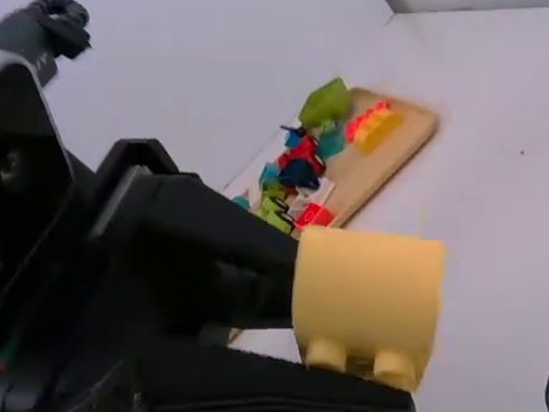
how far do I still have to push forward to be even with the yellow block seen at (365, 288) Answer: 1.3 cm along the approach axis.
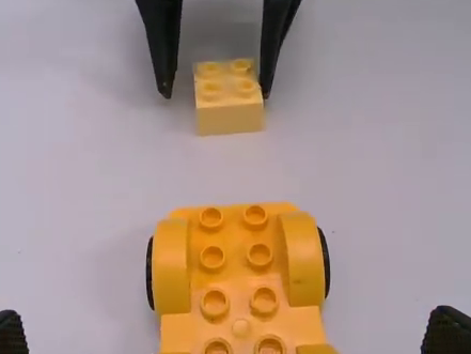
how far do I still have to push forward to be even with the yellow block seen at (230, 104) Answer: 12.2 cm along the approach axis.
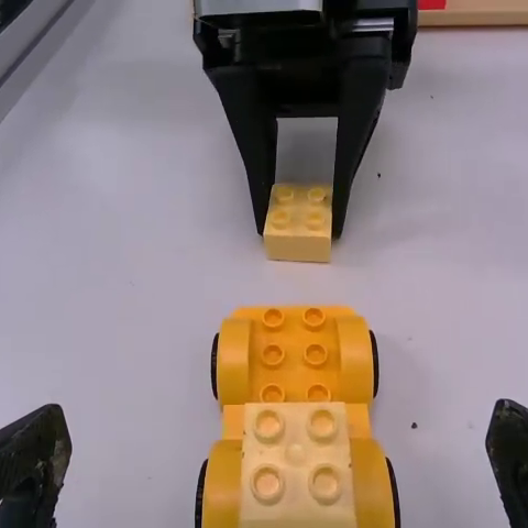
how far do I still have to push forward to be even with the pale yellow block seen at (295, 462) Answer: 1.5 cm along the approach axis.
